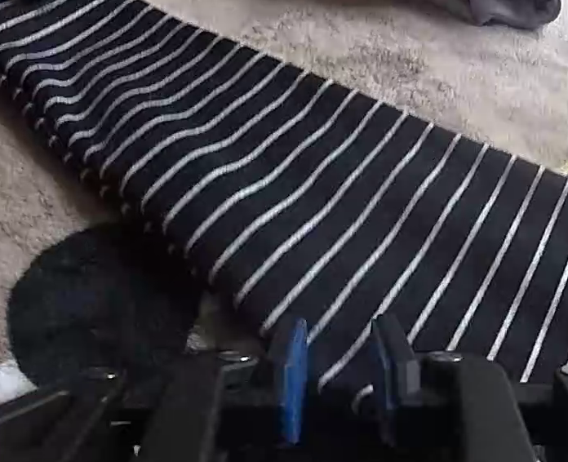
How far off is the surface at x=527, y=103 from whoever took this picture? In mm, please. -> 279 millimeters.
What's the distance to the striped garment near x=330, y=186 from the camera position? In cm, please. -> Somewhere near 22.3 centimeters.
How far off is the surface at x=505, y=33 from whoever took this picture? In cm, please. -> 32.4 centimeters or so.
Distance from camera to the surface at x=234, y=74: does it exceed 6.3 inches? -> yes
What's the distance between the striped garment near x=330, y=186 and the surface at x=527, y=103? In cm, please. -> Around 12.6 centimeters.
